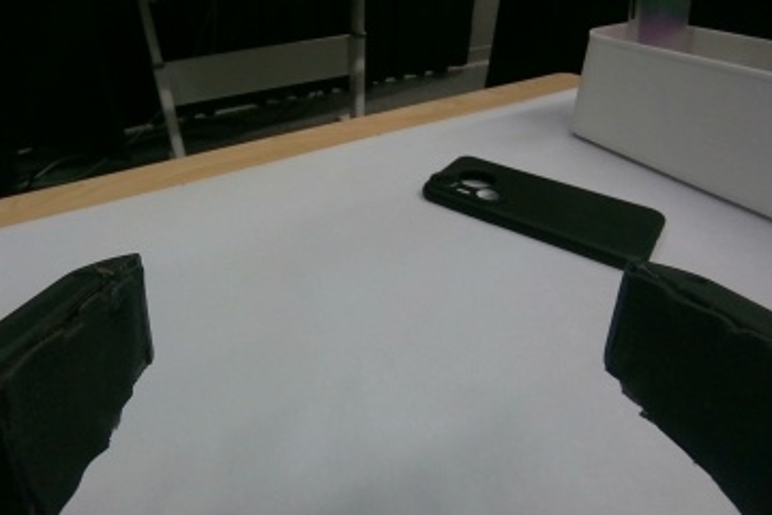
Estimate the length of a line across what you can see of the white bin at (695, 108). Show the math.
Physical size ~ 13.9 cm
Edges: (669, 176), (730, 32)
Size in the image = sqrt((730 - 669)**2 + (176 - 32)**2) = 156 px
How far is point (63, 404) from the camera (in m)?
0.064
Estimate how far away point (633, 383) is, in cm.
8.6
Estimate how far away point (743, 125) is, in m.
0.332
